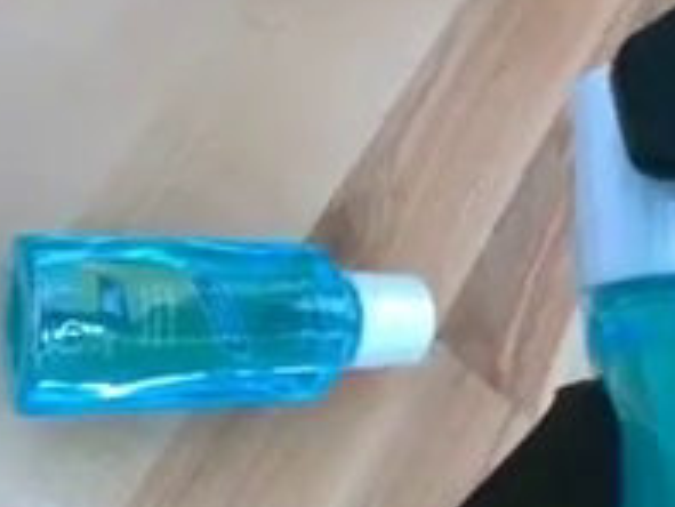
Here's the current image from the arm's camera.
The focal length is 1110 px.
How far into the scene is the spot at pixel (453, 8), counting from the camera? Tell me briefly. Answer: Somewhere near 31.2 cm.
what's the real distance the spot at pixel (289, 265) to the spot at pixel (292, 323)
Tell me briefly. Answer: About 1.4 cm, straight-line.
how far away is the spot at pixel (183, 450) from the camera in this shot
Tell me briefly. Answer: Depth: 25.7 cm.
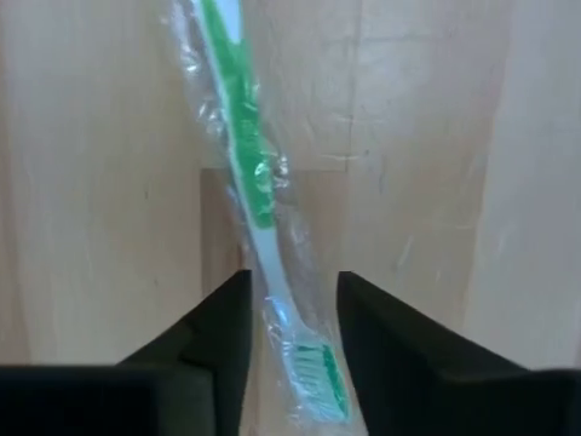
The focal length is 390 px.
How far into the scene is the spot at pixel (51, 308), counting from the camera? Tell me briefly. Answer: Somewhere near 11.4 cm.
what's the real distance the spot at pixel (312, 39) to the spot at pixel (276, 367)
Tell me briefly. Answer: About 10.1 cm, straight-line.
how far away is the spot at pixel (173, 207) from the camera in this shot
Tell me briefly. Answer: Depth: 11.2 cm.
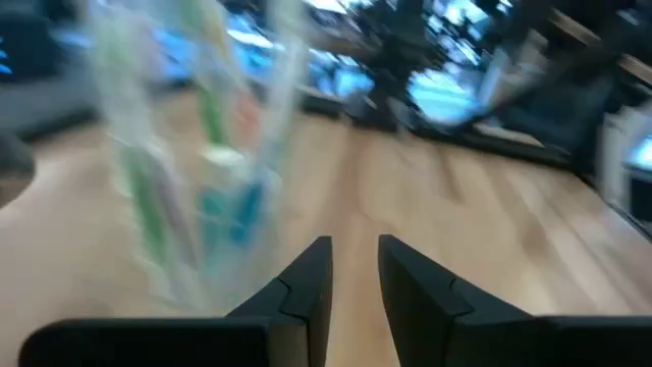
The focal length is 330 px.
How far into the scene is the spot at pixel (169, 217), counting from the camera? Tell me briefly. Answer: Somewhere near 16.6 cm.
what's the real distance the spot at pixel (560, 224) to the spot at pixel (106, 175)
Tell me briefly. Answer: About 52.2 cm, straight-line.
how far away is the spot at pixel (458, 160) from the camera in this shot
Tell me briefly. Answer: Depth: 54.0 cm.
